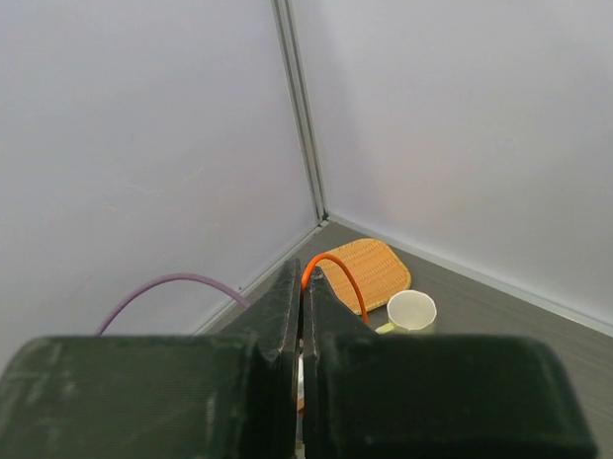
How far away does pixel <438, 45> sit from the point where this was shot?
Approximately 62.3 cm
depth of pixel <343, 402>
Approximately 3.3 cm
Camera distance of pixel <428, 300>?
Approximately 66.4 cm
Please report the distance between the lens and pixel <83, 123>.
Approximately 59.4 cm
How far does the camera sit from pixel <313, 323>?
Approximately 8.7 cm
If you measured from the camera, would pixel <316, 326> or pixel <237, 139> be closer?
Pixel <316, 326>
